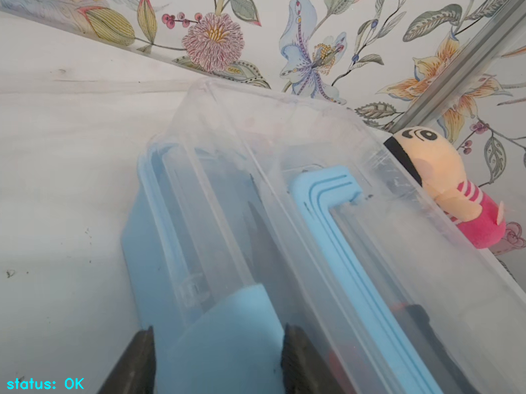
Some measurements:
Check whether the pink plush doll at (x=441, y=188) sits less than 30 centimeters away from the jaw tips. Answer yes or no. No
